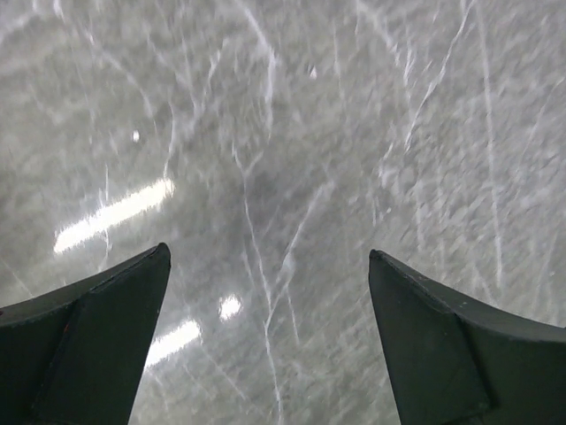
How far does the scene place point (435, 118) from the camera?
376mm

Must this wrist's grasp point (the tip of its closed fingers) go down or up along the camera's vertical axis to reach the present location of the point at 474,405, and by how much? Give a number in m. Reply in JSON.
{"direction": "down", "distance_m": 0.021}

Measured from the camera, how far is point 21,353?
0.218 ft

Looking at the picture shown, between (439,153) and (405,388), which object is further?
(439,153)

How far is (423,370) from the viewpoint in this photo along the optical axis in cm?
9.1

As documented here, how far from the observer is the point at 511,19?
39.8cm

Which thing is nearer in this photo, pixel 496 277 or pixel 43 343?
pixel 43 343

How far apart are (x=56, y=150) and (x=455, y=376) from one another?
12.56 inches

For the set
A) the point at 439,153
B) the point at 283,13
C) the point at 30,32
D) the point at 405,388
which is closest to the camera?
the point at 405,388

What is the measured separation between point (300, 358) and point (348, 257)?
11.2cm

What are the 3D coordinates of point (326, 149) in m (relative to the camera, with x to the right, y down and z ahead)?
(0.045, -0.065, 0.345)

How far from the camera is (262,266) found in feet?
1.09

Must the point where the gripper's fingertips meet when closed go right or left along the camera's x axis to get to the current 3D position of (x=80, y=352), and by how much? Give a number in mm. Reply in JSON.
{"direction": "left", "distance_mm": 44}

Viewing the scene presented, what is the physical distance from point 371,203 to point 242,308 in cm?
16.8

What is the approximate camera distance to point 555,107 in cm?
42.0

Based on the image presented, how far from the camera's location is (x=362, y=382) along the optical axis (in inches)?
14.34

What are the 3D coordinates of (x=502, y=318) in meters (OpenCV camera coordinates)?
(0.051, 0.024, 0.079)

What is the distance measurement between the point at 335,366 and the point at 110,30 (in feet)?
1.24

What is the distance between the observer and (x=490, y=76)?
393 millimetres

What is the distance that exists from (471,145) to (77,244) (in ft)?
1.36

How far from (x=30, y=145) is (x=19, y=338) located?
0.902 feet

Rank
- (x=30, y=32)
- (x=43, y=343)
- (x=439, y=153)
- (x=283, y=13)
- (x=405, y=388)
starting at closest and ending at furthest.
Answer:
(x=43, y=343) → (x=405, y=388) → (x=30, y=32) → (x=283, y=13) → (x=439, y=153)

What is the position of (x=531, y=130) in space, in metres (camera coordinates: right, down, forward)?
(0.301, -0.101, 0.412)

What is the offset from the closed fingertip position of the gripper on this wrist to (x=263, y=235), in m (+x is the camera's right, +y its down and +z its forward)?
(-0.012, 0.003, 0.182)

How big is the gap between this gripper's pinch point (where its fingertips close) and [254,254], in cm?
18.2

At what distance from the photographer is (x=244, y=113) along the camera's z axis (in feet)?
1.06

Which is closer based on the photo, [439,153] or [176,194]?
[176,194]
